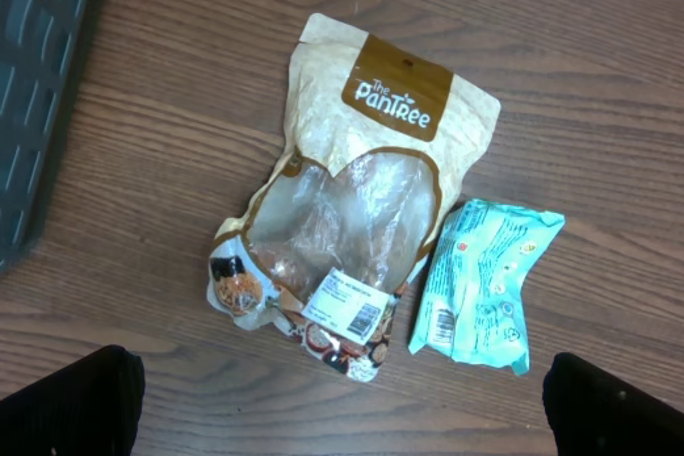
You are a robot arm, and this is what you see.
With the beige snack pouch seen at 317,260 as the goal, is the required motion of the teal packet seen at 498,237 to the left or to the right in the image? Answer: left
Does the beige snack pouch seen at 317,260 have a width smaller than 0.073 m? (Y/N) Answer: N
